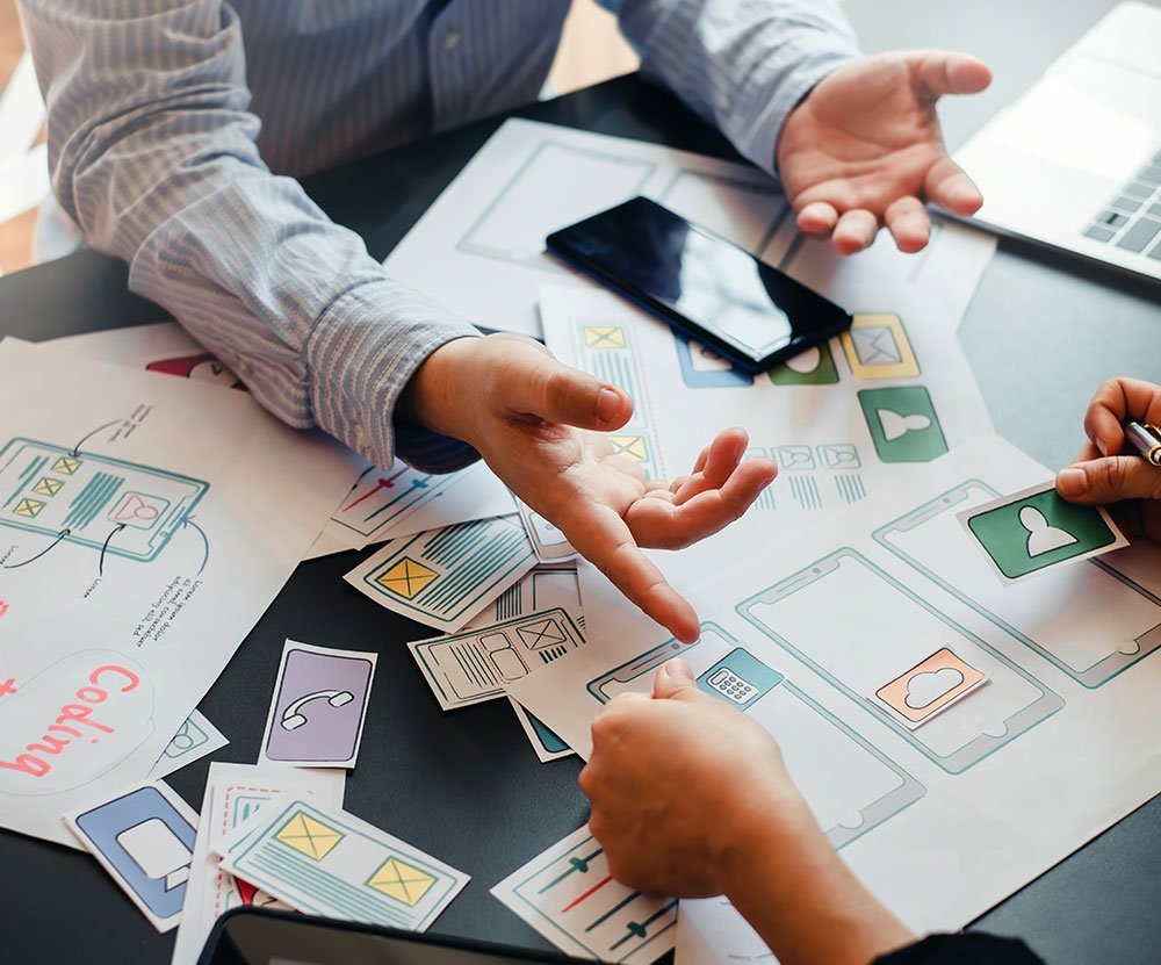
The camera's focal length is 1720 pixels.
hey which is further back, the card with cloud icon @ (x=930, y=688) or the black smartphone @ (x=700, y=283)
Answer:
When the card with cloud icon @ (x=930, y=688) and the black smartphone @ (x=700, y=283) are compared by camera distance, the farther is the black smartphone.
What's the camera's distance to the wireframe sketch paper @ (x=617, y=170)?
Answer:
The wireframe sketch paper @ (x=617, y=170) is at a depth of 93.8 centimeters.
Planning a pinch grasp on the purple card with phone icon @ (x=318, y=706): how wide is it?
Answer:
The real-world width of the purple card with phone icon @ (x=318, y=706) is close to 4.7 centimeters.
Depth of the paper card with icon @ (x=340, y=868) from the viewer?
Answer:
The paper card with icon @ (x=340, y=868) appears at a camera distance of 61.1 centimeters.
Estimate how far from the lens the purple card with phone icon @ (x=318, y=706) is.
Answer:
The distance between the lens and the purple card with phone icon @ (x=318, y=706) is 66.0 centimeters.
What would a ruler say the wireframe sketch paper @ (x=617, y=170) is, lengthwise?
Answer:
The real-world length of the wireframe sketch paper @ (x=617, y=170) comes to approximately 29.6 centimeters.
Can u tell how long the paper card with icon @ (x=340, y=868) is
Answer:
A ruler laid along the paper card with icon @ (x=340, y=868) would read about 8.3 centimeters.
